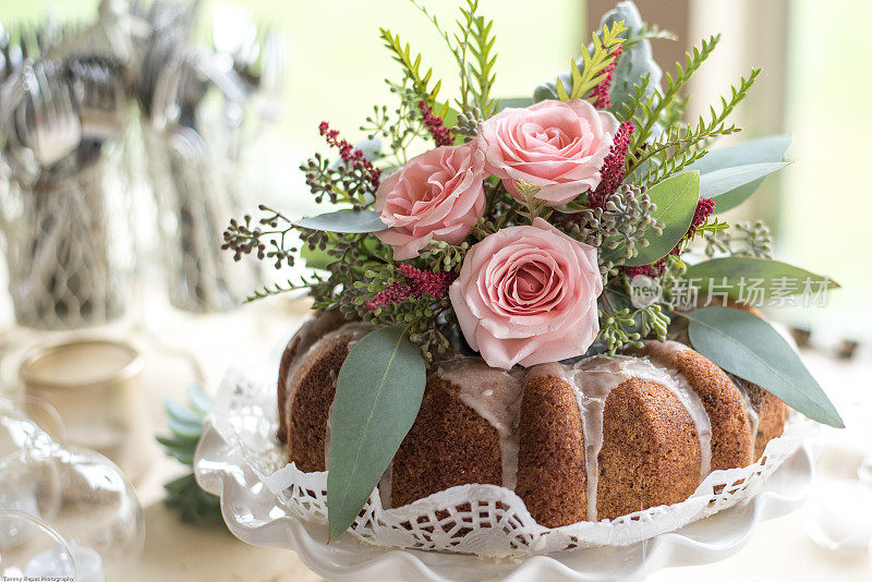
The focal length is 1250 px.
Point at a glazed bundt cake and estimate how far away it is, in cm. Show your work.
Position in the image: (544, 423)
Edges: (282, 410), (775, 436)
Size in pixels = √((775 - 282)² + (436 - 410)²) = 494 px
Physical size ≈ 23.9 cm
Distance from the camera = focal length · physical size / size in pixels = 1250 · 23.9 / 494 = 60.5 cm
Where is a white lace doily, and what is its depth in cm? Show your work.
Position in the image: (464, 505)
Edges: (198, 470), (757, 492)
Size in pixels = √((757 - 198)² + (492 - 470)²) = 559 px
Physical size ≈ 26.9 cm
Distance from the camera = focal length · physical size / size in pixels = 1250 · 26.9 / 559 = 60.2 cm
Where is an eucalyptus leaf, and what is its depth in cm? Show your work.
Position in the image: (371, 419)
Edges: (331, 538), (397, 327)
Size in pixels = √((397 - 331)² + (538 - 327)²) = 221 px
Physical size ≈ 10.5 cm
Distance from the camera = focal length · physical size / size in pixels = 1250 · 10.5 / 221 = 59.4 cm
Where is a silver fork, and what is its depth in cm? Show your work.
Position in the image: (51, 114)
Edges: (47, 61), (56, 162)
Size in pixels = √((56 - 47)² + (162 - 61)²) = 101 px
Physical size ≈ 6.9 cm
Distance from the camera = focal length · physical size / size in pixels = 1250 · 6.9 / 101 = 85.4 cm
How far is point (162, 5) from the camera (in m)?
1.01
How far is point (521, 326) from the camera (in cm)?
58.5
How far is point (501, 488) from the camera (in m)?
0.58
